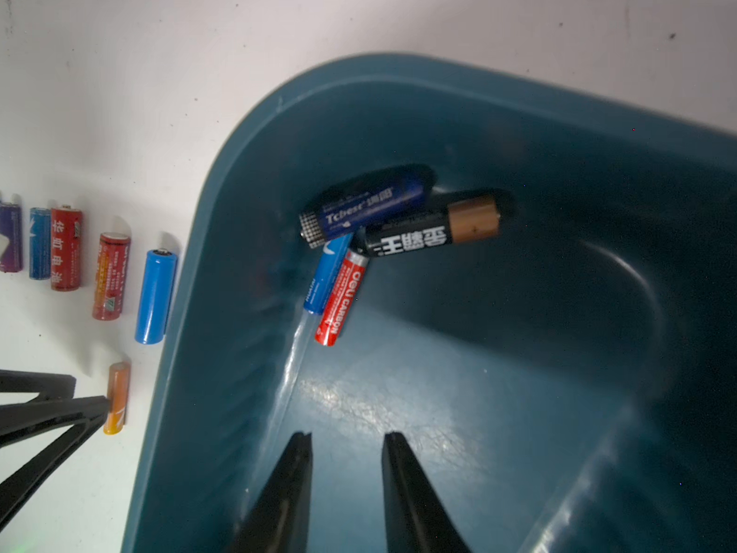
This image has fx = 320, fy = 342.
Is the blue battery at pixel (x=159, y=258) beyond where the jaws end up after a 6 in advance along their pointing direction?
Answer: Nope.
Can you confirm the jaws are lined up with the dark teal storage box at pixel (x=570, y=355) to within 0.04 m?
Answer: Nope.
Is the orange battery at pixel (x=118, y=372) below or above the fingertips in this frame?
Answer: Above.
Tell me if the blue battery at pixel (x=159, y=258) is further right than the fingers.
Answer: Nope.
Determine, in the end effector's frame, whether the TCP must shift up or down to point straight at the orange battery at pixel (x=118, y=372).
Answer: Down.
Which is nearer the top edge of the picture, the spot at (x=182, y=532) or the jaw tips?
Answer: The jaw tips.
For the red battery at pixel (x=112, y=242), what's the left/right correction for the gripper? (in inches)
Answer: Left by 4.9 in.
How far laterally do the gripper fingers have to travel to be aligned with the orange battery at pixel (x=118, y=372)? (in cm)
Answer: Left by 13.3 cm.
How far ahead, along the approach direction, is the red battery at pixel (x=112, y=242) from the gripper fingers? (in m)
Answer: 0.098 m.
